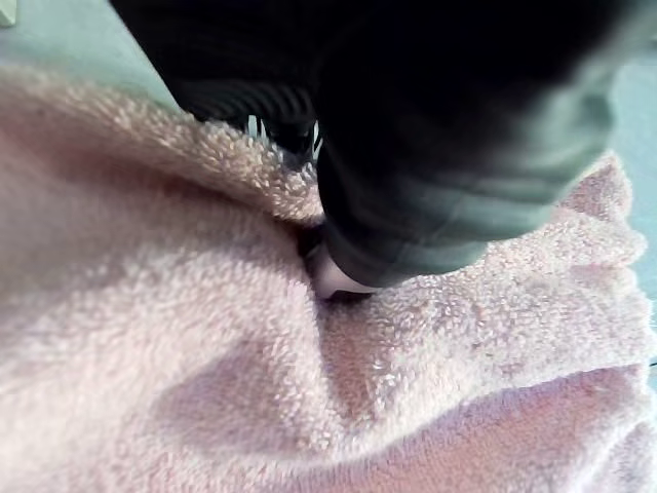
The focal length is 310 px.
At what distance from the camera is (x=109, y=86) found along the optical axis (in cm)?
11.8

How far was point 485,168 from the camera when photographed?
0.178 feet

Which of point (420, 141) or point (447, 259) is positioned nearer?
point (420, 141)

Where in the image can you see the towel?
(154,338)

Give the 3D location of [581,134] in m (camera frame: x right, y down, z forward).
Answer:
(0.039, -0.020, 0.049)

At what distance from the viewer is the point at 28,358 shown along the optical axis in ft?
0.296

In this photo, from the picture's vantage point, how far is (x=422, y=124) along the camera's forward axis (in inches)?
2.13

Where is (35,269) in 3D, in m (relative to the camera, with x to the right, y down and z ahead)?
(-0.099, 0.004, 0.102)

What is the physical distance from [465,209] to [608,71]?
2.9 centimetres

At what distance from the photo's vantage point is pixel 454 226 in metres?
0.067

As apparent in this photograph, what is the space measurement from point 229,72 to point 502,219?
0.067 metres

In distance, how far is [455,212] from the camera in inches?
2.52

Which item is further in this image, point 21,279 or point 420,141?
point 21,279

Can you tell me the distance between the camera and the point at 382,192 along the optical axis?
0.066 m

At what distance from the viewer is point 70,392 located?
0.296ft

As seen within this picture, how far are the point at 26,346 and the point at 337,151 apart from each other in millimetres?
107

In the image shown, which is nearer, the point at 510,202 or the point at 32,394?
the point at 510,202
